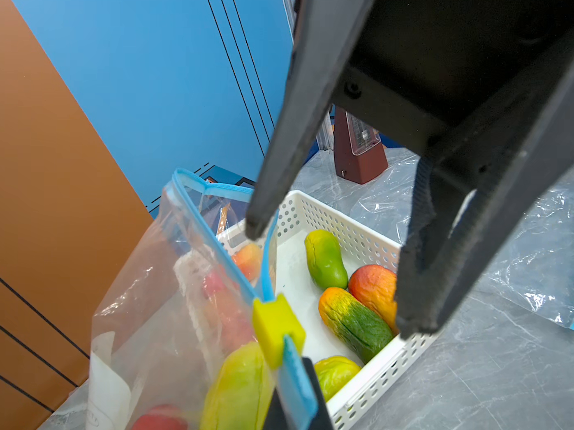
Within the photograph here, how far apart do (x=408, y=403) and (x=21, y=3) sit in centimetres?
65.1

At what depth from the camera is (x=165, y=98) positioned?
53.0 cm

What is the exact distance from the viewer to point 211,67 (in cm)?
59.6

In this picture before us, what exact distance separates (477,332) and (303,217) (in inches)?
13.11

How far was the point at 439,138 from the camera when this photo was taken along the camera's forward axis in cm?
10.6

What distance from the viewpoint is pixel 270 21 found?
0.71 m

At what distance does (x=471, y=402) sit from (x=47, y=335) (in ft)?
1.84

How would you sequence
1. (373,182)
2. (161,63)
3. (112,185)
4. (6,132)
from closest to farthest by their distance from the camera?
(6,132) → (112,185) → (161,63) → (373,182)

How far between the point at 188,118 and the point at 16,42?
249 mm

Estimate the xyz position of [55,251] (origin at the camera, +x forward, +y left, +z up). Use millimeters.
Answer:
(425, 343, -51)

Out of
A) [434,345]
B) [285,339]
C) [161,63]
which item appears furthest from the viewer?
[161,63]

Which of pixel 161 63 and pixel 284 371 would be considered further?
pixel 161 63

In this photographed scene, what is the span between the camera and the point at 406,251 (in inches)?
3.21

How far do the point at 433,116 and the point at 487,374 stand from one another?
29.6 centimetres

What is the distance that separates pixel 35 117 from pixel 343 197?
533mm

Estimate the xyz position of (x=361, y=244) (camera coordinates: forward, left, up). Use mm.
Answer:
(409, -111, -41)

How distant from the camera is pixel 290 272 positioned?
48.2 cm

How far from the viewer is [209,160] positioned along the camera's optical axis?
0.61m

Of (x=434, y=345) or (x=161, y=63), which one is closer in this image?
(x=434, y=345)

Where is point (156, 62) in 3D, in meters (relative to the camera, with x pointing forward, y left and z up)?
(0.511, 0.235, 0.258)

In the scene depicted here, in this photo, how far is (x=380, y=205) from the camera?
550 millimetres

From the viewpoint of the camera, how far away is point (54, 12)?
1.312ft

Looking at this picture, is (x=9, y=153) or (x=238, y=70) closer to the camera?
(x=9, y=153)
